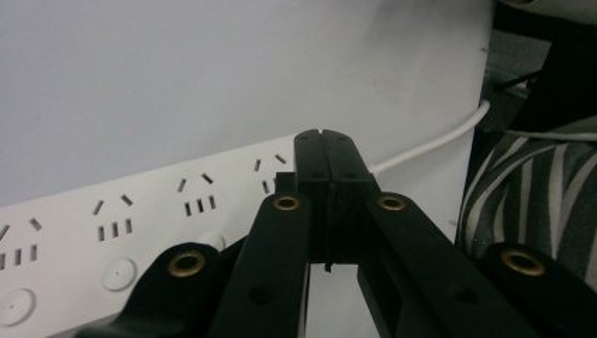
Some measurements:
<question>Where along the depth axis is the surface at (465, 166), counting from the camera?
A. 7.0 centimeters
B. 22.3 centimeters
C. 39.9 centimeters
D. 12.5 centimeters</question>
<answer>B</answer>
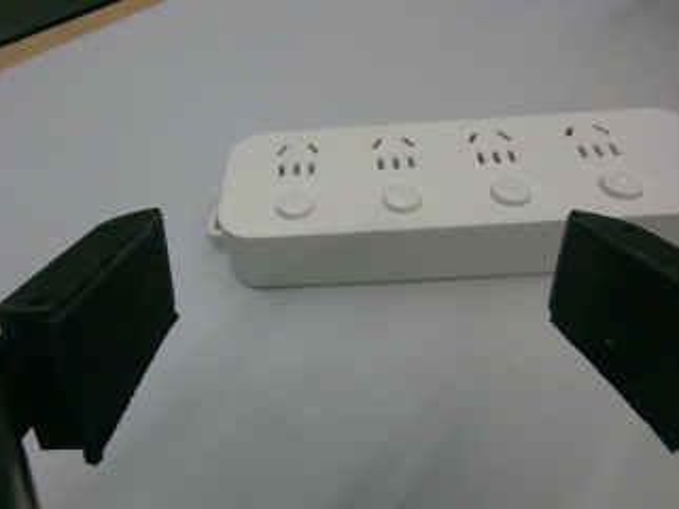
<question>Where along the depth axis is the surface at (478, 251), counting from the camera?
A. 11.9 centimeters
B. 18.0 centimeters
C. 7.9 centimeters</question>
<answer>B</answer>
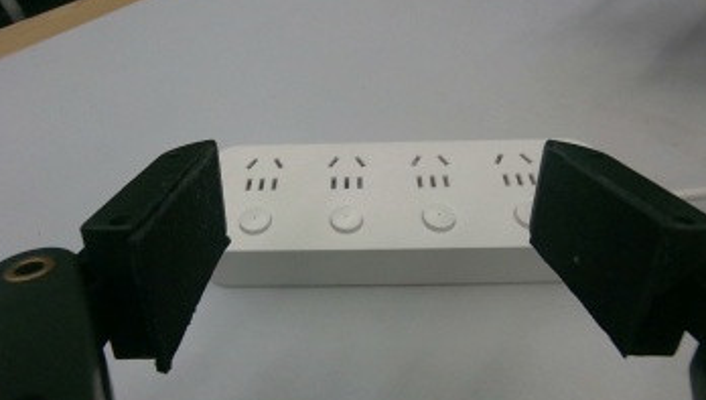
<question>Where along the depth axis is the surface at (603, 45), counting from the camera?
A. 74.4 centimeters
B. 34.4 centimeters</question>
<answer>B</answer>
